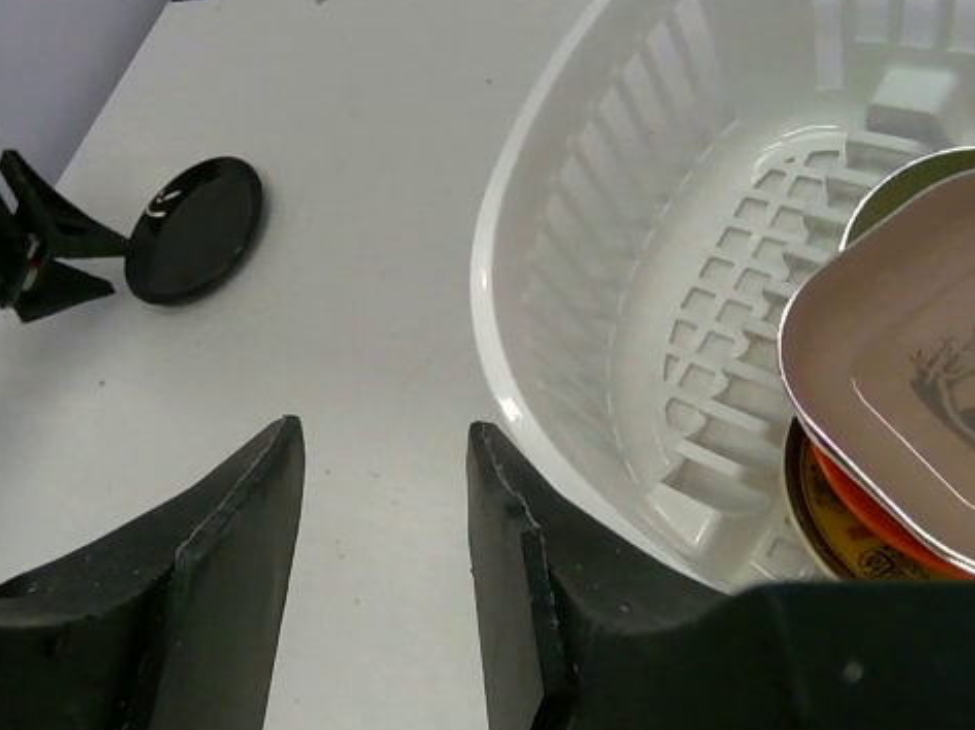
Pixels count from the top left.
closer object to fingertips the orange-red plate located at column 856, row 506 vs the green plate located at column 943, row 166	the orange-red plate
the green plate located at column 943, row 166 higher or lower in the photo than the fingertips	higher
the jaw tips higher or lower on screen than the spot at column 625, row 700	higher
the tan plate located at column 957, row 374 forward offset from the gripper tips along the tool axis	10.8 cm
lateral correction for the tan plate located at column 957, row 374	right
